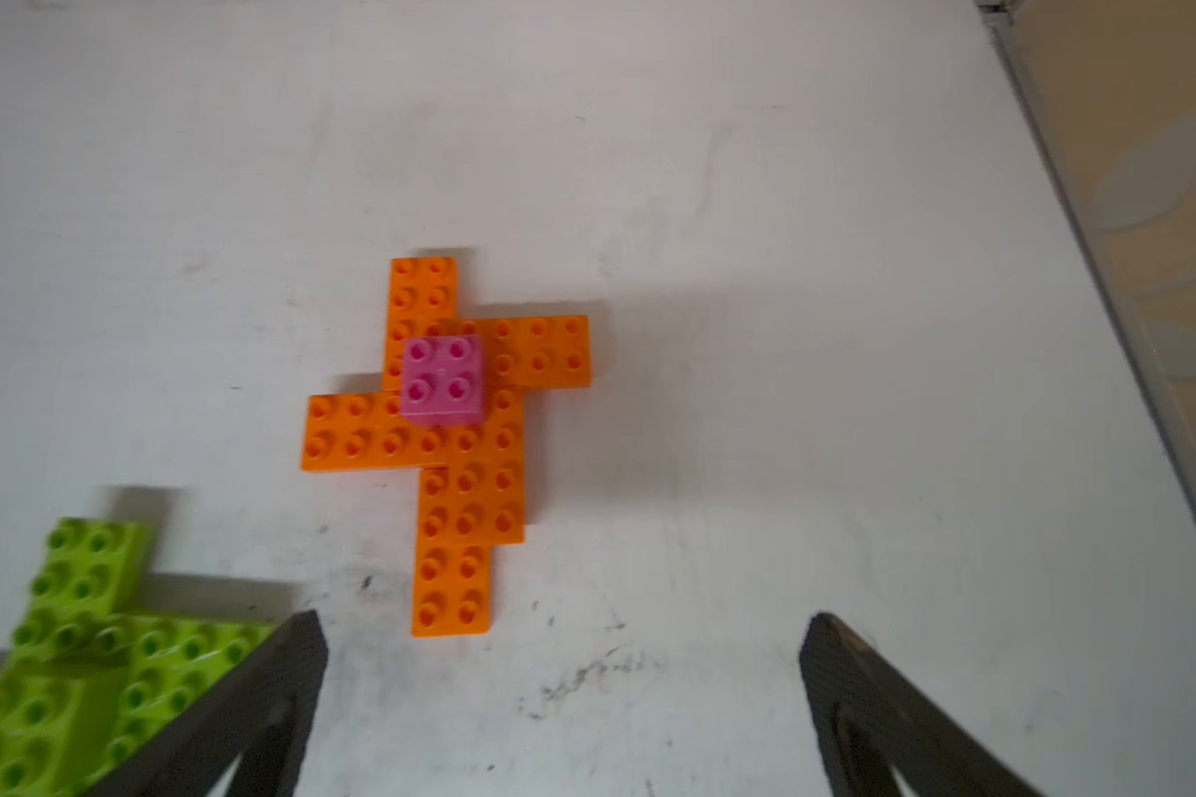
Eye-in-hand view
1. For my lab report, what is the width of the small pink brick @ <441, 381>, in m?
About 0.035 metres.
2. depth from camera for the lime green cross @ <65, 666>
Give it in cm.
It's 17.9 centimetres away.
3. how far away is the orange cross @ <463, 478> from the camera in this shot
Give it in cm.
Looks like 20.3 centimetres.
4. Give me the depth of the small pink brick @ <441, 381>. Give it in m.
That's 0.196 metres.
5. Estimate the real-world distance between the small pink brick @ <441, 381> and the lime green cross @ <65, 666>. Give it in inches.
approx 6.8 inches
